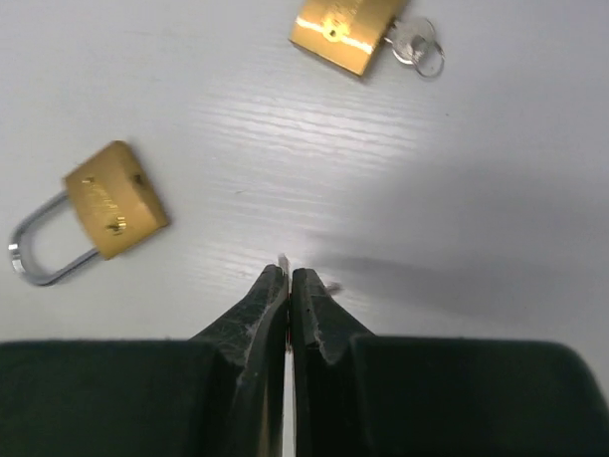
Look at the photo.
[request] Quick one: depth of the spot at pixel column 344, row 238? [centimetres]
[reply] It's about 20.8 centimetres away.
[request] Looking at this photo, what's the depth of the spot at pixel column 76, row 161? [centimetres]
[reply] It's 24.0 centimetres away.
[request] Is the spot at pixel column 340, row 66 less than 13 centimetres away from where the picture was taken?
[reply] no
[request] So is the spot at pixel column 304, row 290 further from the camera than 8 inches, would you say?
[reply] no
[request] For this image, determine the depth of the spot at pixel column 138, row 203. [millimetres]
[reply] About 216 millimetres from the camera.
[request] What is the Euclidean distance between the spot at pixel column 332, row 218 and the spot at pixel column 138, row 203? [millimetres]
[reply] My estimate is 108 millimetres.
